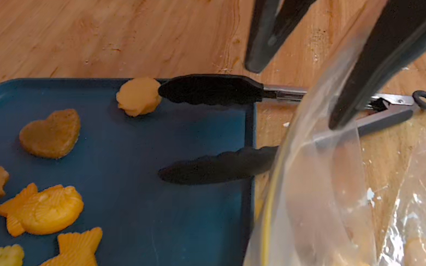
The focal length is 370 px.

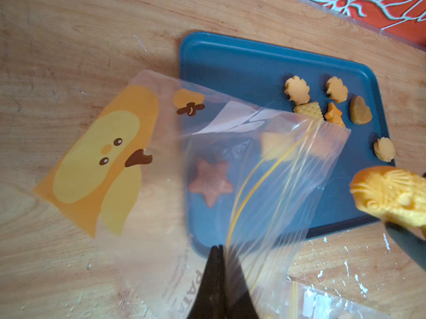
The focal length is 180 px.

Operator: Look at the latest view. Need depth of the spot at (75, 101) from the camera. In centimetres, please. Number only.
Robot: 19.7
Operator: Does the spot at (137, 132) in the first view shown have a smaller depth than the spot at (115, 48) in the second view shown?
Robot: no
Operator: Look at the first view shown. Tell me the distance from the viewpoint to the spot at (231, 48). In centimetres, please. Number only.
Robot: 42.1
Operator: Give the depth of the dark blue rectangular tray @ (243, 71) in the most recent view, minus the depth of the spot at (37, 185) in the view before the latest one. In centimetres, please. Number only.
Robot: -7.1
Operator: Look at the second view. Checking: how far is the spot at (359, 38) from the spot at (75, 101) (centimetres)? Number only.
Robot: 52.0
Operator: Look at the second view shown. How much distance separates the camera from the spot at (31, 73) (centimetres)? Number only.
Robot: 19.1
